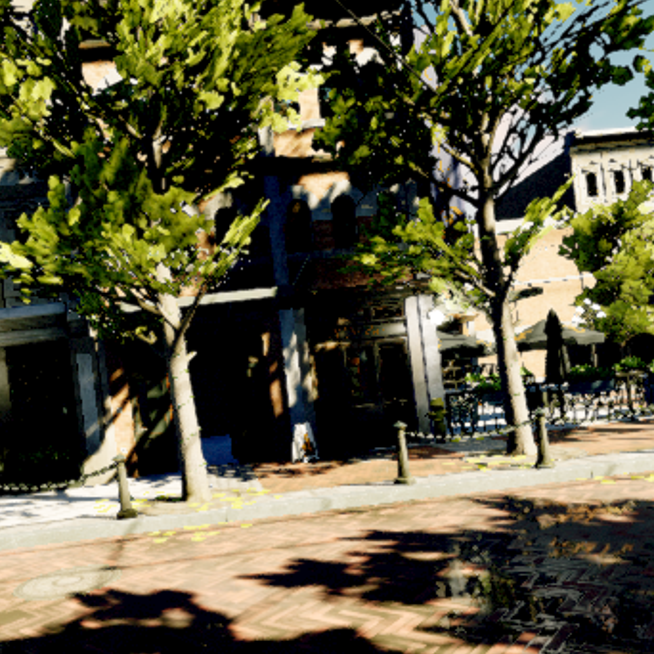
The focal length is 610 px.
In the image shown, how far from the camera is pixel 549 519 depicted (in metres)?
6.68

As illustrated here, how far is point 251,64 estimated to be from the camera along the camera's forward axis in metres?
8.74

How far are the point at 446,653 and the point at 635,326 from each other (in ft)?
85.1

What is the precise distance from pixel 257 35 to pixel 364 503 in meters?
6.27

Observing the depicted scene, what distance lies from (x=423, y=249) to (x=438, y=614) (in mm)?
6599

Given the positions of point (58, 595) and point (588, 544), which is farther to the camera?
point (588, 544)

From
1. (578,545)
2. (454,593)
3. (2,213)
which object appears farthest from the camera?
(2,213)

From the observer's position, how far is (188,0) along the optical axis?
7811mm

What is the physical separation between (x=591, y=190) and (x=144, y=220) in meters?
34.5

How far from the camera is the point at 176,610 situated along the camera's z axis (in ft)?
15.1

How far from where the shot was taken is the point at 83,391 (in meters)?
11.8

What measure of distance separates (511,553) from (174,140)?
6592 mm

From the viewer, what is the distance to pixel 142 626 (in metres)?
4.30

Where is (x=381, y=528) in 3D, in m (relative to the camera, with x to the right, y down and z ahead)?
(0.58, 2.27, 6.80)

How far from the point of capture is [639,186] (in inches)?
1044

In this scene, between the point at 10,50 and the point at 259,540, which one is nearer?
the point at 259,540

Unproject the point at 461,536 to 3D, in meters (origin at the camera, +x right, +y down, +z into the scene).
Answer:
(1.33, 2.13, 6.25)

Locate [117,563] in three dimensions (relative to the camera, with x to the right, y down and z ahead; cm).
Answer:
(-226, 255, 613)

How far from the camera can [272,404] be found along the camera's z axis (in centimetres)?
1289

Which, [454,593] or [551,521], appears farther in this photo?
[551,521]

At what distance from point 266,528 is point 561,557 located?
3.31m

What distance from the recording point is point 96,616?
4.56 m

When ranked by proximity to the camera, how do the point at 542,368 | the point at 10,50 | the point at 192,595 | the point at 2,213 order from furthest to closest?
1. the point at 542,368
2. the point at 2,213
3. the point at 10,50
4. the point at 192,595
